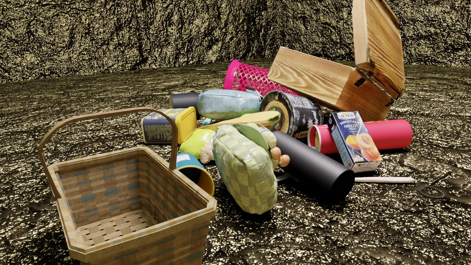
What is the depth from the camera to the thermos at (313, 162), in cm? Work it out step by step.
Edges: (272, 132), (354, 178)
True size parallel to the image plane: about 17.2 cm
Apparent size = sqrt((354 - 272)^2 + (178 - 132)^2) = 94 px
Focal length: about 340 px
Depth = focal length * true size / apparent size = 340 * 17.2 / 94 = 62.2 cm
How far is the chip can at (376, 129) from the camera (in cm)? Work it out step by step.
Edges: (307, 139), (412, 133)
True size parallel to the image plane: about 23.9 cm
Apparent size = sqrt((412 - 307)^2 + (139 - 133)^2) = 105 px
Depth = focal length * true size / apparent size = 340 * 23.9 / 105 = 77.4 cm
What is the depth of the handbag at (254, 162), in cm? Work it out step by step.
Edges: (250, 123), (251, 213)
True size parallel to the image plane: about 15.2 cm
Apparent size = sqrt((251 - 250)^2 + (213 - 123)^2) = 90 px
Depth = focal length * true size / apparent size = 340 * 15.2 / 90 = 57.4 cm
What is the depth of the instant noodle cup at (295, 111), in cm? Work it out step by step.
Edges: (260, 104), (322, 124)
True size parallel to the image plane: about 15.8 cm
Apparent size = sqrt((322 - 260)^2 + (124 - 104)^2) = 65 px
Depth = focal length * true size / apparent size = 340 * 15.8 / 65 = 82.6 cm
